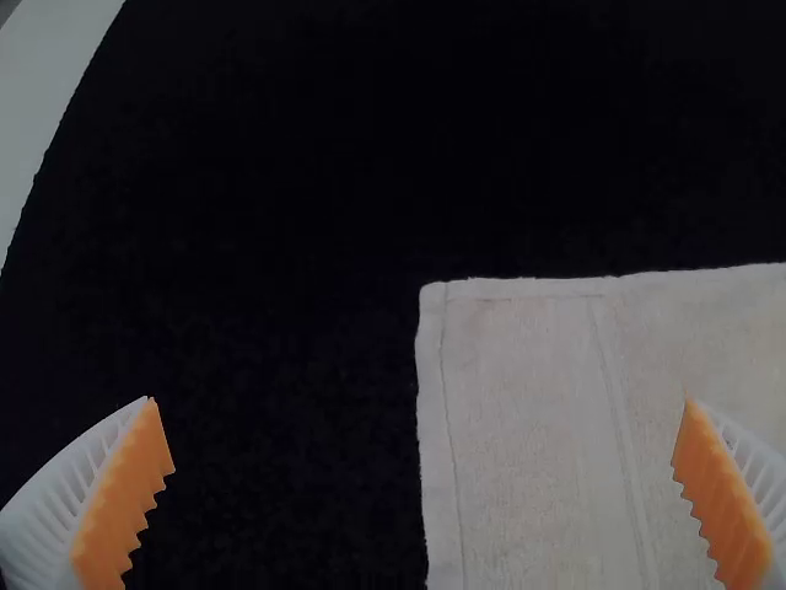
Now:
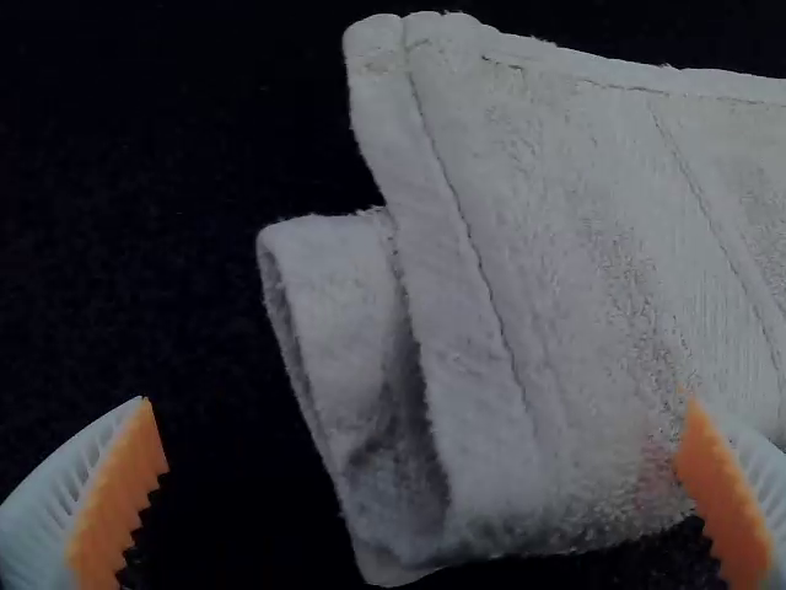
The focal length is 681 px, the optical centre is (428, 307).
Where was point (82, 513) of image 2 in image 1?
on the gripper
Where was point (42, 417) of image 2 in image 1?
out of view
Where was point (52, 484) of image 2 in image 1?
on the gripper
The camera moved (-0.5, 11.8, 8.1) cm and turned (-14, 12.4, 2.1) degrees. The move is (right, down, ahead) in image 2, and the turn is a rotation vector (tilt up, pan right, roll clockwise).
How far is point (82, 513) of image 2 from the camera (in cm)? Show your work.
In image 1: it moves with the camera, so can't triangulate
Depth by eye ≈ 8.1 cm
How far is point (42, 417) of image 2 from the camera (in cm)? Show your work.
In image 1: out of view, so can't triangulate
Depth by eye ≈ 12.8 cm
